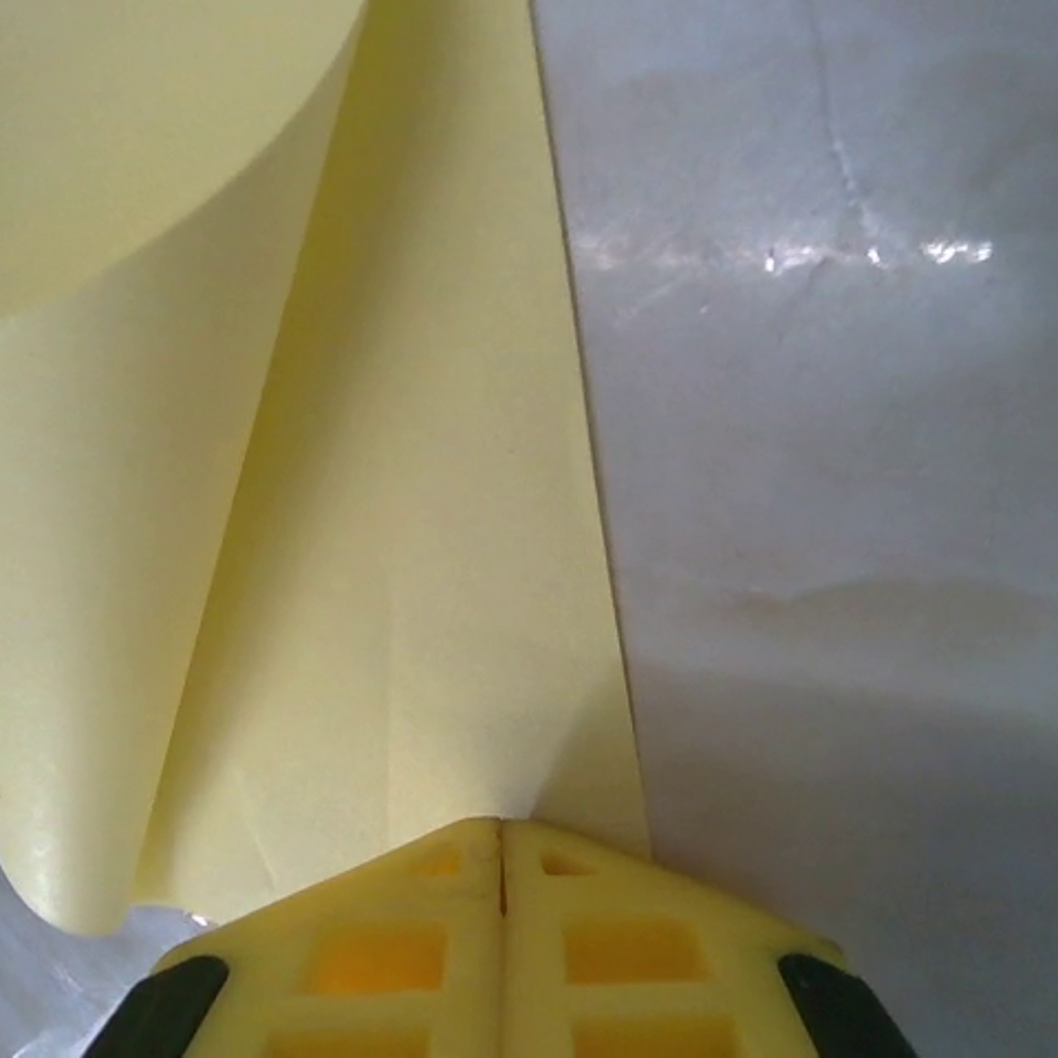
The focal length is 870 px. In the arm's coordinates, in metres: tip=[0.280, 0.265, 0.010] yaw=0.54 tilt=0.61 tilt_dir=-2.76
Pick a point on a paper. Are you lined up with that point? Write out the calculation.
Paper: at (199, 732)
Where the gripper would land if lowered straight down: (506, 857)
Gap right in the picture ≈ -0.045 m
Gap up in the picture ≈ 0.003 m
Picture right, in the arm's axes = (cos(yaw), sin(yaw)) = (cos(0.54), sin(0.54)) = (0.858, 0.514)
Picture up, in the arm's axes = (-sin(yaw), cos(yaw)) = (-0.514, 0.858)
Move = gap right * picture right + gap up * picture up = -0.045 * (0.858, 0.514) + 0.003 * (-0.514, 0.858) = (-0.040, -0.021) m
Goal = tip + move = (0.280, 0.265) + (-0.040, -0.021) = (0.240, 0.244) m
Distance to move = sqrt((-0.040)^2 + (-0.021)^2) = 0.045 m
Lined up (within 0.02 m)? 0.045 >= 0.02, so no
